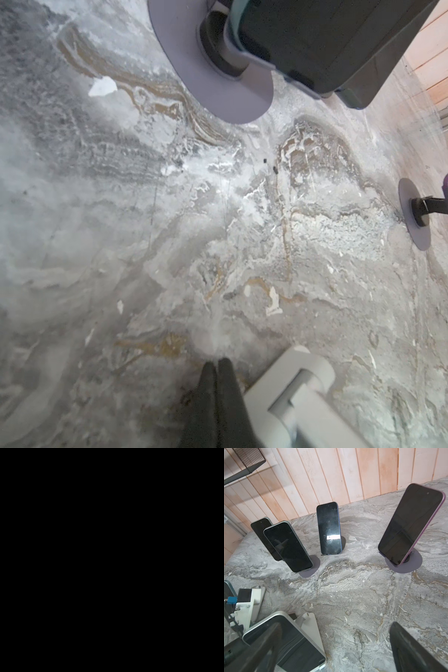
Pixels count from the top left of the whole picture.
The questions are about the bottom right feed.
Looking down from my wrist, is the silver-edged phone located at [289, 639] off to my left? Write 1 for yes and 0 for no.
1
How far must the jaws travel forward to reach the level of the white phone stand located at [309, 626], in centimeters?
13.9 cm.
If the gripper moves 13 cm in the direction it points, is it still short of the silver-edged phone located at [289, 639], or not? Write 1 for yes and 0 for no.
0
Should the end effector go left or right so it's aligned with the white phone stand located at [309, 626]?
Left.
